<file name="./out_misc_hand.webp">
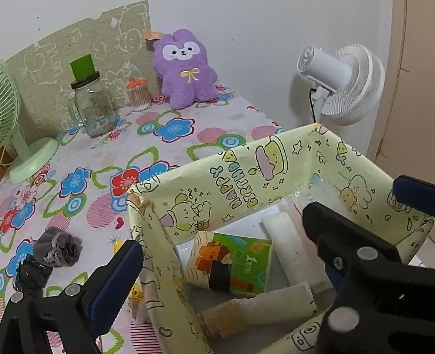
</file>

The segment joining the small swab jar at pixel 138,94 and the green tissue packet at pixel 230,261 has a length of 47.3 centimeters.
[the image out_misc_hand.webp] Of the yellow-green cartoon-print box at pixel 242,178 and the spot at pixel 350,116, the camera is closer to the yellow-green cartoon-print box at pixel 242,178.
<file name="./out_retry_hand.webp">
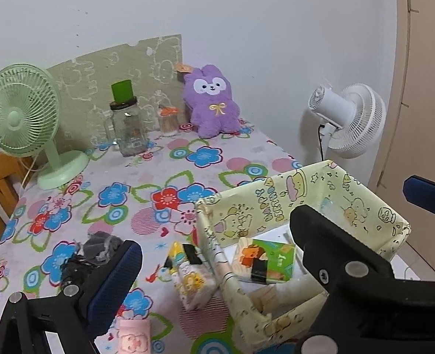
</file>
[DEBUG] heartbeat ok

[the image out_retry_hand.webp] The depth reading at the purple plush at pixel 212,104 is 56.9 centimeters.
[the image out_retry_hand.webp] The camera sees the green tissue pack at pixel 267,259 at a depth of 24.3 centimeters.
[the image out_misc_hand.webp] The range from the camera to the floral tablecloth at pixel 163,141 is 40.7 centimeters.
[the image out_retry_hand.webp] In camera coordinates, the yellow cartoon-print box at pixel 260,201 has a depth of 26.5 centimeters.
